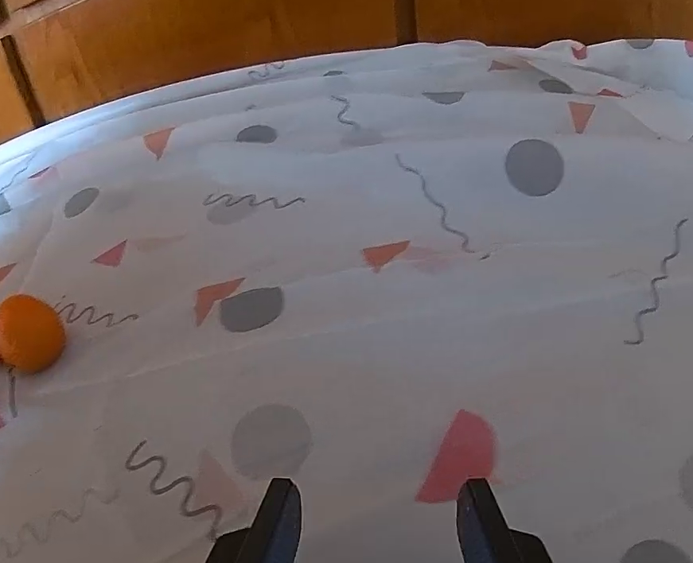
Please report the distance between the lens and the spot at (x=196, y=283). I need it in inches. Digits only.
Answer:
9.7
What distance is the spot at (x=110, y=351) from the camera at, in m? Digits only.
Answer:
0.217
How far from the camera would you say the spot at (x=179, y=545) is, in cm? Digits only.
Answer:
14.2
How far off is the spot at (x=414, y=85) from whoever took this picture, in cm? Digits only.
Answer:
39.4
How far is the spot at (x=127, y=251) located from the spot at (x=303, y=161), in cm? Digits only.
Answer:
12.4
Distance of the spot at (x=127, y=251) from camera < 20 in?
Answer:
Yes.
